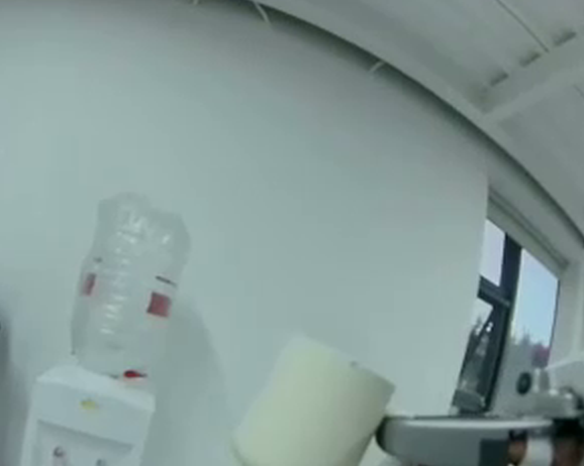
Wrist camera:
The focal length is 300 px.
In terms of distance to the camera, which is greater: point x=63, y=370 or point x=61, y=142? Point x=61, y=142
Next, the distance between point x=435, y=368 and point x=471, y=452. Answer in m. 1.62 m
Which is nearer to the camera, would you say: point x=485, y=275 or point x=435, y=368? Point x=435, y=368
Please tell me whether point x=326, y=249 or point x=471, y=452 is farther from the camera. Point x=326, y=249
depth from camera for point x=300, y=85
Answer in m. 1.58 m
